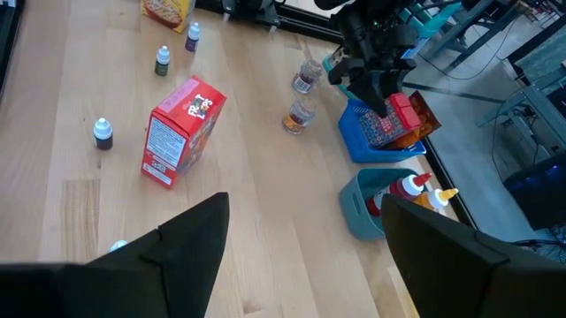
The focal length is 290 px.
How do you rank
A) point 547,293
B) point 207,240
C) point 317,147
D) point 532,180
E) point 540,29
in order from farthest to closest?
point 540,29 → point 532,180 → point 317,147 → point 207,240 → point 547,293

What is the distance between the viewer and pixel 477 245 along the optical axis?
67 mm

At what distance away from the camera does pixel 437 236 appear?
0.07m

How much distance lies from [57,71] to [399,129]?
19.52 inches

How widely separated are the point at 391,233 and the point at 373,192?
0.43 m

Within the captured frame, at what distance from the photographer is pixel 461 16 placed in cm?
300.3

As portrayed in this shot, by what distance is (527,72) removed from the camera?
364.2cm

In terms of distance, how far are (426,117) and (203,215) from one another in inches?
19.89

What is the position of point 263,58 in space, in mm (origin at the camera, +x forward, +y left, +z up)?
(567, 38, 195)

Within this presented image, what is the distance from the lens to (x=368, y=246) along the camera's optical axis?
444mm

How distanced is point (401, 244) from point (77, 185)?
13.45 inches

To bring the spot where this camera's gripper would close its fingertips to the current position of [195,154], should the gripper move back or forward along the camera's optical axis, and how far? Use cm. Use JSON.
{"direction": "forward", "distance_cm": 23.7}

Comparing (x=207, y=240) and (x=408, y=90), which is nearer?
(x=207, y=240)

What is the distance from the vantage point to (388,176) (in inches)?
19.10

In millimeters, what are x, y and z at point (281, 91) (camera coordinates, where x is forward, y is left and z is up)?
(541, 1, 124)

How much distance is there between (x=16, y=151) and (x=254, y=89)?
1.090 ft

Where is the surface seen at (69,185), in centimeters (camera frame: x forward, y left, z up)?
(30.8, 23.0, -3.0)

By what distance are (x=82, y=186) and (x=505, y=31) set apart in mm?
5265

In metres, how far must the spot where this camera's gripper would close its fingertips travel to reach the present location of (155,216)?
0.28

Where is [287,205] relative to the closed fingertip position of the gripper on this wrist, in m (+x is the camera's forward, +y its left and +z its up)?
(0.308, 0.002, -0.051)

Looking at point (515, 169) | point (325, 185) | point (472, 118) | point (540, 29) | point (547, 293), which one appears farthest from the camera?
point (540, 29)

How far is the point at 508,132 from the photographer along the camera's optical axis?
2984 mm

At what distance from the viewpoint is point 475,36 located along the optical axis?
3435 millimetres

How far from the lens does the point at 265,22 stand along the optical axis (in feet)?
1.97

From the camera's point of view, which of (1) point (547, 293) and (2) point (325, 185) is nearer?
(1) point (547, 293)

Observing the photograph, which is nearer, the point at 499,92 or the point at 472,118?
the point at 472,118

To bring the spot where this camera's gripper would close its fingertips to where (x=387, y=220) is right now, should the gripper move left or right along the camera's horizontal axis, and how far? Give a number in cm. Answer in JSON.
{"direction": "right", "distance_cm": 2.7}
